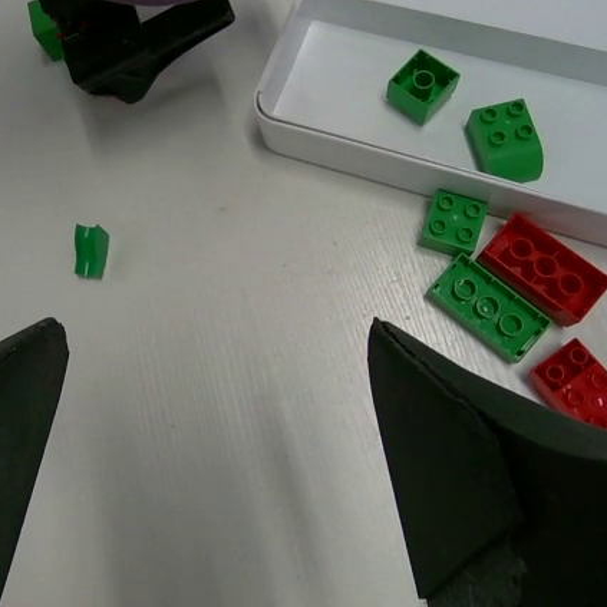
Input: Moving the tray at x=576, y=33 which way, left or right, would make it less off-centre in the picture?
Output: left
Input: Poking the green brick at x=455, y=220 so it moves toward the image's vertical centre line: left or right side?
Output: right
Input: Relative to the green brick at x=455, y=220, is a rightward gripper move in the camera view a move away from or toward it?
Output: toward
